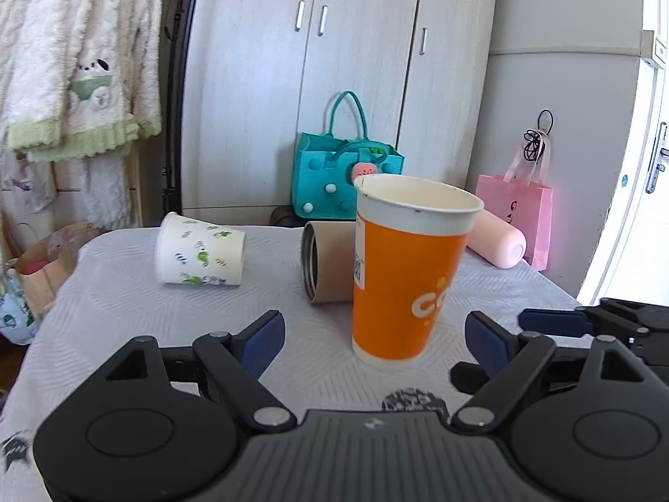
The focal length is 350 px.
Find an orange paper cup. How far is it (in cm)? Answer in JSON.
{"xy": [404, 273], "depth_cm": 21.5}
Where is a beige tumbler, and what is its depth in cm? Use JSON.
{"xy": [325, 268], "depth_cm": 29.0}
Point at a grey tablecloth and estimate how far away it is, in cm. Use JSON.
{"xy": [134, 319], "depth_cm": 24.2}
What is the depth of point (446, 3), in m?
1.014
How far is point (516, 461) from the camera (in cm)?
4.5
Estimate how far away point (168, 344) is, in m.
0.228
